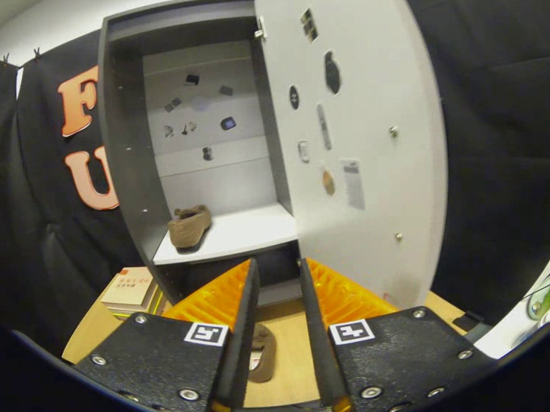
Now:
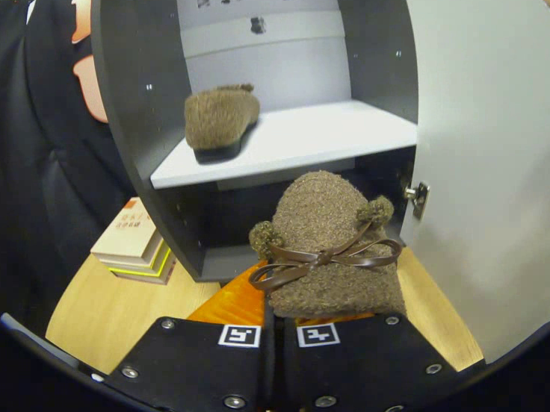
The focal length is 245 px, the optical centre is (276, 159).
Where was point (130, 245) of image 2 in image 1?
[130, 298]
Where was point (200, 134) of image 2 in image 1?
[178, 241]
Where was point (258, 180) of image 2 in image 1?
[212, 260]
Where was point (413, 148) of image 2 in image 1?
[297, 242]
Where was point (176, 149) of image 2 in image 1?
[164, 241]
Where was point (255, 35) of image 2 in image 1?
[206, 161]
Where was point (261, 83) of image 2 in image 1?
[212, 197]
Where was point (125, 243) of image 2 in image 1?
[126, 296]
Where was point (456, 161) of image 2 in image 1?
[311, 250]
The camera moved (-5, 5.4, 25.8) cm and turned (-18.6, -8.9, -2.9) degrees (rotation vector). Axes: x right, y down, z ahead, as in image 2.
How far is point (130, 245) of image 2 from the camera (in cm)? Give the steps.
Same point in image 1: (130, 298)
Lens distortion: too large to triangulate
Depth by eye ≈ 38.9 cm
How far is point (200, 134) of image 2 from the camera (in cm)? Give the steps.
Same point in image 1: (178, 241)
Lens distortion: too large to triangulate
Depth by eye ≈ 24.0 cm
